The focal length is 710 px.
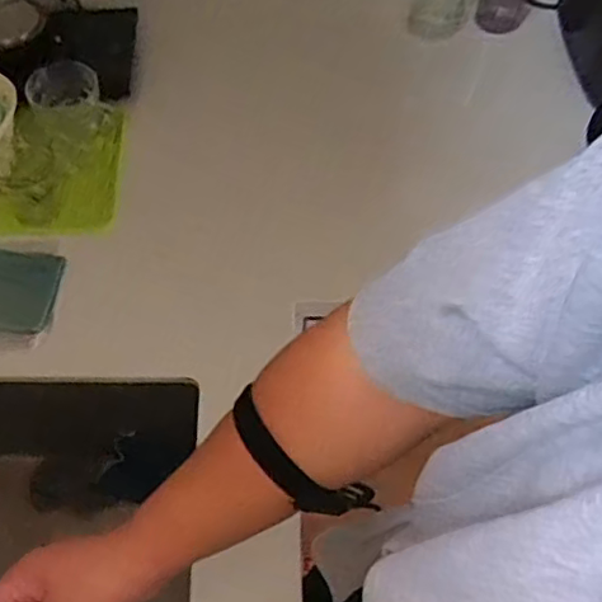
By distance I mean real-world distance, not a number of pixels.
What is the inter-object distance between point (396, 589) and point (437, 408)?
0.114m

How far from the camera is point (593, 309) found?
12.00 inches

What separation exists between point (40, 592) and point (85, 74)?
0.842 metres

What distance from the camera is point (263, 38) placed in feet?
4.640

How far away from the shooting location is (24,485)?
94.8cm

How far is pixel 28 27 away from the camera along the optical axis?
1179mm

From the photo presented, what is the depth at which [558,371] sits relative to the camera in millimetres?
333

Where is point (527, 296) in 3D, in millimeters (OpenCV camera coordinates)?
(99, 1, 342)

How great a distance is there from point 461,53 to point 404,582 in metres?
1.215

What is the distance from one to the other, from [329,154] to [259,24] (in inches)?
11.94

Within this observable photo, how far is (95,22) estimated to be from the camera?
130.8 centimetres

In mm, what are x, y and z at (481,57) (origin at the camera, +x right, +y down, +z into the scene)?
(312, -420, 1438)

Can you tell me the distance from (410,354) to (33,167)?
746 millimetres

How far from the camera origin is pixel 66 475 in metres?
0.979

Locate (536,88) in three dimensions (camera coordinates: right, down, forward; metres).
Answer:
(0.432, -0.384, 1.518)

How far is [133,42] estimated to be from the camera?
138.7 centimetres

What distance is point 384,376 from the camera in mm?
432
